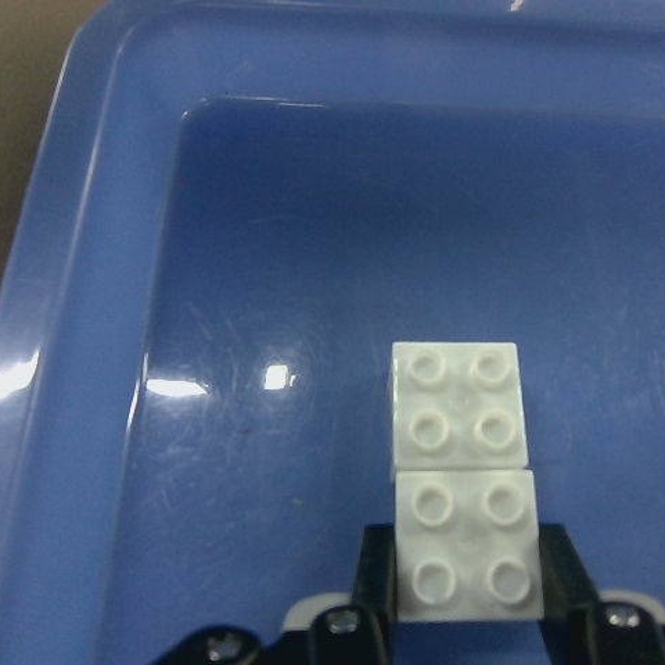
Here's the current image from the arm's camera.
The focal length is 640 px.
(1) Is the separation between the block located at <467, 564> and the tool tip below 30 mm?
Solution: yes
